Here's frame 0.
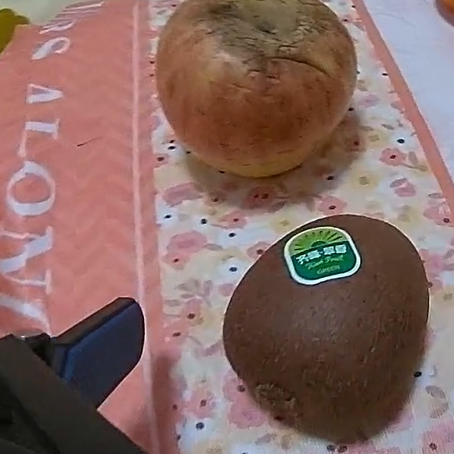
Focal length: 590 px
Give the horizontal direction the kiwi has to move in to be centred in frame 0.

left

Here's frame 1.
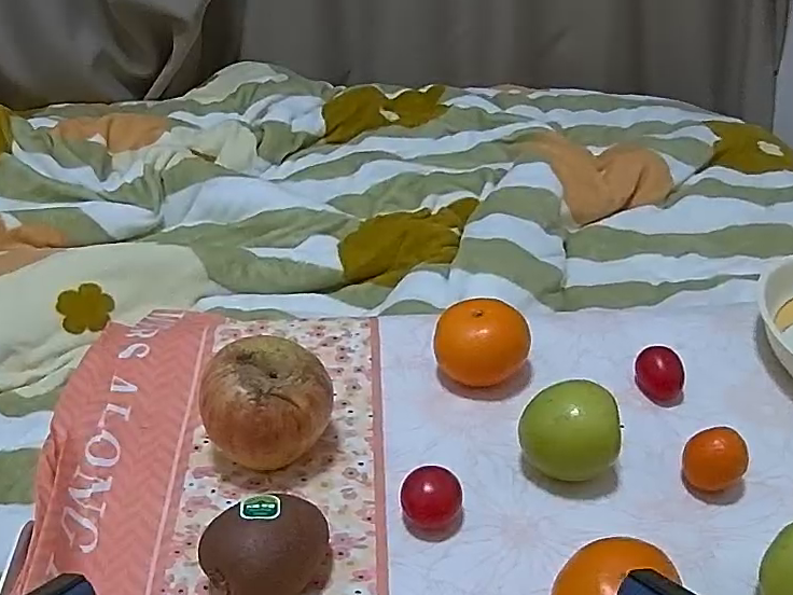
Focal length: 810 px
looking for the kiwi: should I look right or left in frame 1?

left

